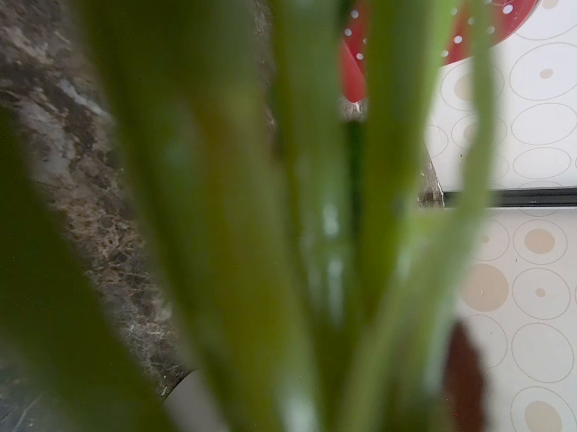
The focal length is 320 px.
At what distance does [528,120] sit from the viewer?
52.1 centimetres

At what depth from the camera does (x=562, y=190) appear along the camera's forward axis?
620 millimetres

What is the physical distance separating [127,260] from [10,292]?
4.3 centimetres

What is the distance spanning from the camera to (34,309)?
15.0 centimetres

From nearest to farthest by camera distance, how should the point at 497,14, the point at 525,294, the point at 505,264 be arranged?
the point at 497,14 < the point at 525,294 < the point at 505,264

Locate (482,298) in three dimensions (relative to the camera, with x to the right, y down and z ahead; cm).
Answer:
(43.7, 17.5, 64.8)

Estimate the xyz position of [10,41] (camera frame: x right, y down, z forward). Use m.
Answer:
(-0.107, -0.065, 0.145)

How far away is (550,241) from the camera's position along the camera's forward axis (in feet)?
2.017

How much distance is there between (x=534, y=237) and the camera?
638 mm

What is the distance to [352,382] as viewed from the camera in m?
0.079

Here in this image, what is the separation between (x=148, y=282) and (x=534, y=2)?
308mm

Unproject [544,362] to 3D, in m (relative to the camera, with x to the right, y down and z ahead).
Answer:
(0.494, 0.265, 0.537)

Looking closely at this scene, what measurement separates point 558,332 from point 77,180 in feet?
2.510

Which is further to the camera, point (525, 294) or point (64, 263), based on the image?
point (525, 294)

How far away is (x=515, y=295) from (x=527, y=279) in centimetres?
4.3

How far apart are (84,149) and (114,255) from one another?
49 millimetres

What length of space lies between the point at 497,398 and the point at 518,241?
319mm

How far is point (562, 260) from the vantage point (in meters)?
0.586

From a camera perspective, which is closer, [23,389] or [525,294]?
[23,389]

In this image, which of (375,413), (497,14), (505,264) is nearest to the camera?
(375,413)

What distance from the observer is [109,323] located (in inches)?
6.74

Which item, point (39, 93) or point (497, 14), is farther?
point (497, 14)

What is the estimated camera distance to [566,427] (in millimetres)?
480
